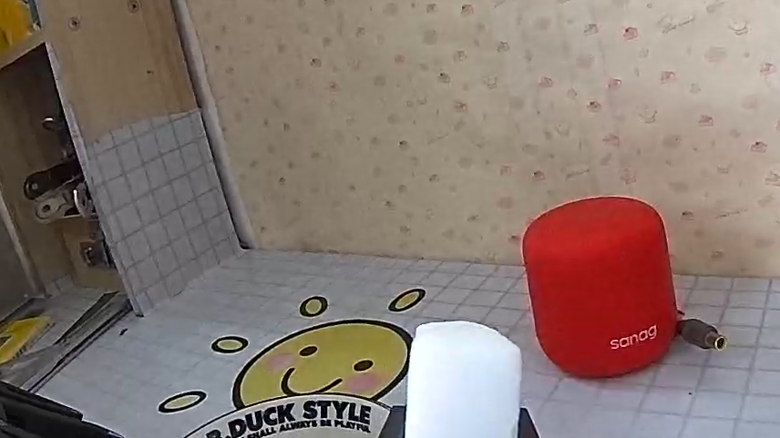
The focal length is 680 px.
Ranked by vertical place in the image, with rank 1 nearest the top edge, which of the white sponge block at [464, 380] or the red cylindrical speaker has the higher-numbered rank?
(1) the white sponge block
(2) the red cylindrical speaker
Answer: (1)
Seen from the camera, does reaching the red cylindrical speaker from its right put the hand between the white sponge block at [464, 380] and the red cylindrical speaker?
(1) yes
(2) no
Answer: (2)
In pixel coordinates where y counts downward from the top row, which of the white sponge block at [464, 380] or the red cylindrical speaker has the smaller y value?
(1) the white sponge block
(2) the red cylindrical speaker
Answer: (2)
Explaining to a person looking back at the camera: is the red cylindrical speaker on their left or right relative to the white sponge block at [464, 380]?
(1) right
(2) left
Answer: (2)
